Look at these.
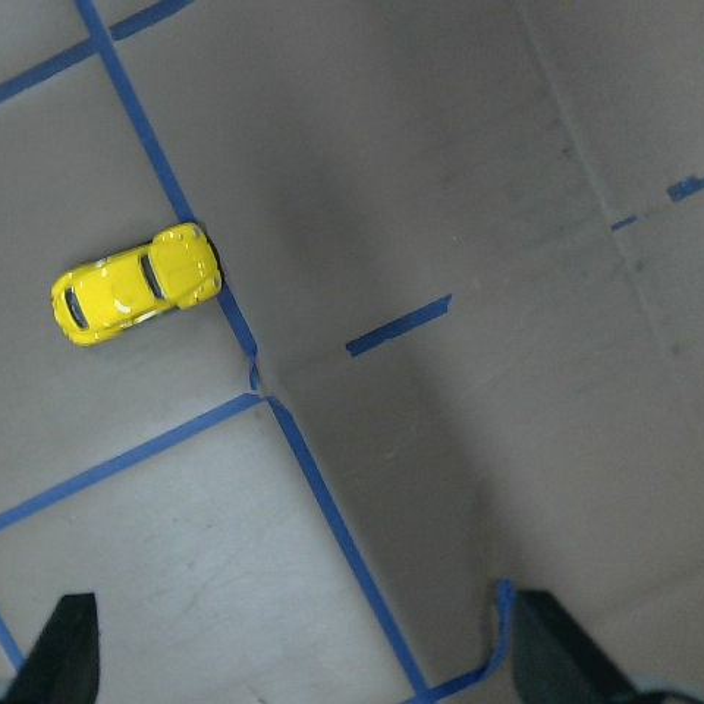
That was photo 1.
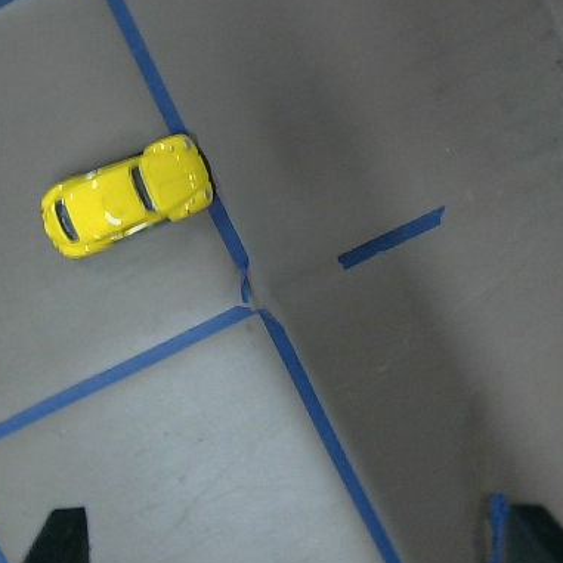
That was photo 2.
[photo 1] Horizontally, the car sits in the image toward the left.
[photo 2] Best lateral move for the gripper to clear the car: right.
